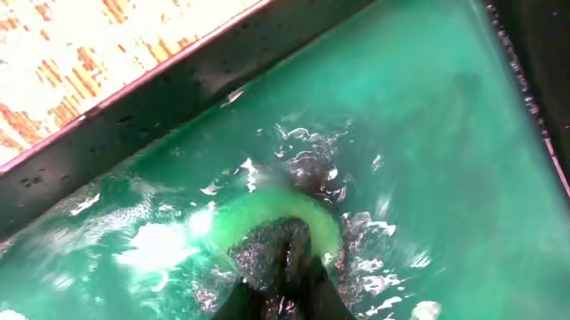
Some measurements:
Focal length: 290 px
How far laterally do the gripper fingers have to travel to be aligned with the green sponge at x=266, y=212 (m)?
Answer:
left by 0.005 meters
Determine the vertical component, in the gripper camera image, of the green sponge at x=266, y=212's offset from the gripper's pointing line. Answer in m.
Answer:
up by 0.017 meters
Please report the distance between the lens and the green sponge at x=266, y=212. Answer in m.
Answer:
about 0.092 meters
